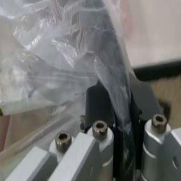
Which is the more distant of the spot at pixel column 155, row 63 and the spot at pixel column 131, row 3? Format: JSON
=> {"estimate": "spot at pixel column 155, row 63"}
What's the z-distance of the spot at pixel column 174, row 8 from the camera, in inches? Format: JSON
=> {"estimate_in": 15.9}
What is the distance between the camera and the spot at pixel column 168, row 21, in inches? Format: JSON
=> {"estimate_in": 16.7}
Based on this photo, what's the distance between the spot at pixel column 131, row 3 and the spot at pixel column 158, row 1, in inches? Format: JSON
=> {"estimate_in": 2.4}
